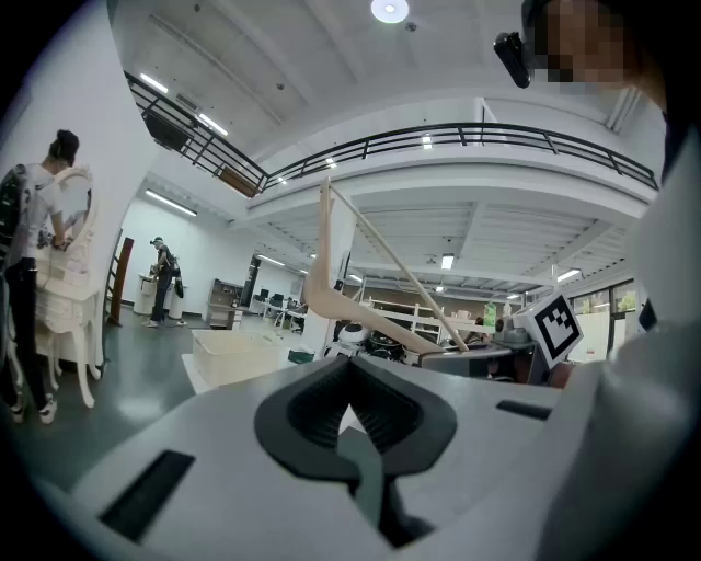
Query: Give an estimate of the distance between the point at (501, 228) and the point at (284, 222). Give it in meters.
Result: Approx. 4.22 meters.
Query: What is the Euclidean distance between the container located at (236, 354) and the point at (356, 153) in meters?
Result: Approx. 2.93 meters.
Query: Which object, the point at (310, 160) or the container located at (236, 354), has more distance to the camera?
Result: The point at (310, 160).
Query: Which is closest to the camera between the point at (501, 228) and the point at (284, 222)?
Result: The point at (501, 228).
